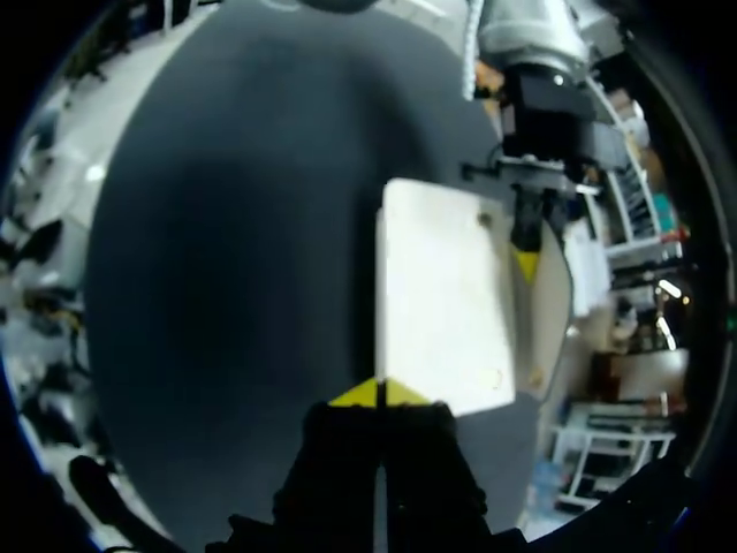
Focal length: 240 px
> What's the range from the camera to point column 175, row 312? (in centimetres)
Its depth is about 14.2 cm.
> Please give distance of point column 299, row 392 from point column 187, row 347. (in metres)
Just about 0.102 m.
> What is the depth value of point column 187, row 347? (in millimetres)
Maybe 143 mm.
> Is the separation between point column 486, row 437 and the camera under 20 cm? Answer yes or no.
No
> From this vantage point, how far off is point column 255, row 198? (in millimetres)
I'd say 187 mm.
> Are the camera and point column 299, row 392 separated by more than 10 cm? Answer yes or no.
Yes
